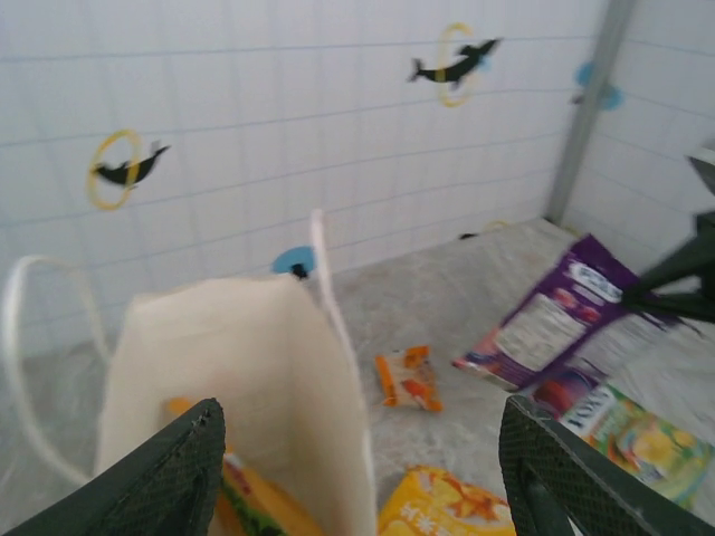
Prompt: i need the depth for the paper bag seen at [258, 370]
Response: Somewhere near 38.5 centimeters.

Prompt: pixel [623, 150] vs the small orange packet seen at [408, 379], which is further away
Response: Pixel [623, 150] is further.

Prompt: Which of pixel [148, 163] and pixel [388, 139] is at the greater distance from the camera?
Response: It would be pixel [388, 139].

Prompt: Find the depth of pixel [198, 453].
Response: 8.1 centimeters or so.

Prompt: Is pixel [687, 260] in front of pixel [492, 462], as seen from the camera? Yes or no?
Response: Yes.

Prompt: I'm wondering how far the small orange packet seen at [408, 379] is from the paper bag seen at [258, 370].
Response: 24.3 centimeters or so.

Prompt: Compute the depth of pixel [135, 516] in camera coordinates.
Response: About 6.0 centimeters from the camera.

